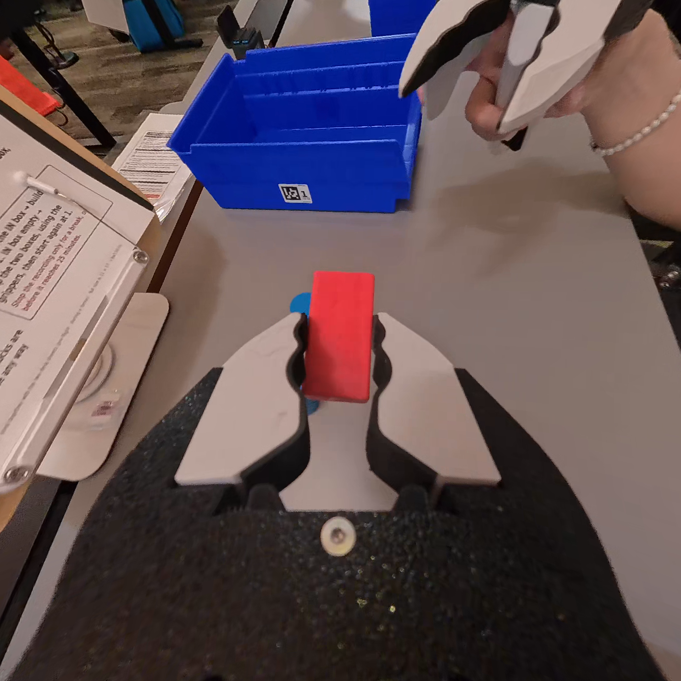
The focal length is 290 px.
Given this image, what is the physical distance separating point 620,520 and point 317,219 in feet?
1.439

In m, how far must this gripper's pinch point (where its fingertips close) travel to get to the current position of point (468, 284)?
0.242

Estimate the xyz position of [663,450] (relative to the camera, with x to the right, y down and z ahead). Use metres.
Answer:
(0.269, 0.092, 0.238)

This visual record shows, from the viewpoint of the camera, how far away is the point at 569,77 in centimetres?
13.8

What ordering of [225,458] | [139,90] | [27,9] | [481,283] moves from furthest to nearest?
[139,90] → [27,9] → [481,283] → [225,458]

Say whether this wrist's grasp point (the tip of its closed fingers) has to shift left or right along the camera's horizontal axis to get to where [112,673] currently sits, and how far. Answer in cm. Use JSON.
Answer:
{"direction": "left", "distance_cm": 2.9}

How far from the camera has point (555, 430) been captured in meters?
0.256

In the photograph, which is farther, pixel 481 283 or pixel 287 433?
pixel 481 283

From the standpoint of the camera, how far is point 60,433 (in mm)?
319

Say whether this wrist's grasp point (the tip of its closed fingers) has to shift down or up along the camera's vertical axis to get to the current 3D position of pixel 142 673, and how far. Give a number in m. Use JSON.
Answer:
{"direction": "down", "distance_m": 0.053}

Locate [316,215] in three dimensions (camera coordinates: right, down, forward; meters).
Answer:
(-0.034, -0.179, 0.407)

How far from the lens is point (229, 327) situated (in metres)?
0.351

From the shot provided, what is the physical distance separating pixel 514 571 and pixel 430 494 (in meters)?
0.020

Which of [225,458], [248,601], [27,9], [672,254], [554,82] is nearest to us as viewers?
[248,601]

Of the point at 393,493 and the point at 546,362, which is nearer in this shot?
the point at 393,493

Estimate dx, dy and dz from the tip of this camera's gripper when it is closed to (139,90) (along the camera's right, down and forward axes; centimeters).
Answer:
(-154.5, -190.8, 205.0)

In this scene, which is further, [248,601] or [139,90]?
[139,90]

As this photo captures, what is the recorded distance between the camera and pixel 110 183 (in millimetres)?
271

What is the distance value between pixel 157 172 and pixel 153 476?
611mm

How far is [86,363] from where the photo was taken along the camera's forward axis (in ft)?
0.760

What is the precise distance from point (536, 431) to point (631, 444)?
0.239 feet

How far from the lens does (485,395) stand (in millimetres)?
82

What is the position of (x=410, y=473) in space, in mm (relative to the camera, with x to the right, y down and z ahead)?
(16, 31, 67)

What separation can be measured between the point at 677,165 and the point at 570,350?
188mm

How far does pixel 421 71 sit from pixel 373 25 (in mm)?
618

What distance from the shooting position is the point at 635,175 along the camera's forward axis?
0.280m

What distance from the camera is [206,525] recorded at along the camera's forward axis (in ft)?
0.165
